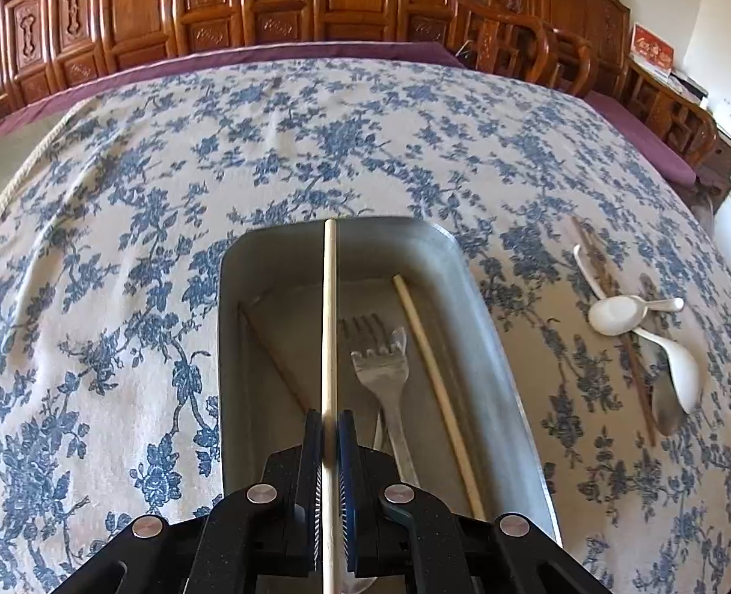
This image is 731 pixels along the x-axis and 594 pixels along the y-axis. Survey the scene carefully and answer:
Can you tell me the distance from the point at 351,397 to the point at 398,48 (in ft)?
3.670

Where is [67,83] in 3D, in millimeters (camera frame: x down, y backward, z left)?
(-807, -826, 1022)

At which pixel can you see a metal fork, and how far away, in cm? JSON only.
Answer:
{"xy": [382, 366], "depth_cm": 18.4}

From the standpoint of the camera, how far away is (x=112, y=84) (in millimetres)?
780

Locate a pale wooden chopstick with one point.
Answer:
(329, 318)

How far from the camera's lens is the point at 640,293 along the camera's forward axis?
10.83 inches

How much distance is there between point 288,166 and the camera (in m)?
0.311

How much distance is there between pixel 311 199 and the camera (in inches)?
11.32

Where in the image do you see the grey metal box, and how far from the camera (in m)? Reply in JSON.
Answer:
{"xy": [473, 350], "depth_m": 0.182}

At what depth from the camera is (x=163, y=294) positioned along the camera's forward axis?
0.219 m

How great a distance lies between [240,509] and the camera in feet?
0.223

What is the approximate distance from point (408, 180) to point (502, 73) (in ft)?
2.511

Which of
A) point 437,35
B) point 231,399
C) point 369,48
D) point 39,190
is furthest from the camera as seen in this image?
point 437,35

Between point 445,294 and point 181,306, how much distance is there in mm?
164

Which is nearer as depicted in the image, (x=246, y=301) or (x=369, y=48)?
(x=246, y=301)

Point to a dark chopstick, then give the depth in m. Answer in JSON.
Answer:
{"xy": [279, 365], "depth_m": 0.198}

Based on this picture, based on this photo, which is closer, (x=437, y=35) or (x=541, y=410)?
(x=541, y=410)

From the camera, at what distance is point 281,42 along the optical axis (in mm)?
950

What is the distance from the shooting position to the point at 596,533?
153 mm

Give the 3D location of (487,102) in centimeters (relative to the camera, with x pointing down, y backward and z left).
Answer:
(-29.0, -47.5, -18.6)
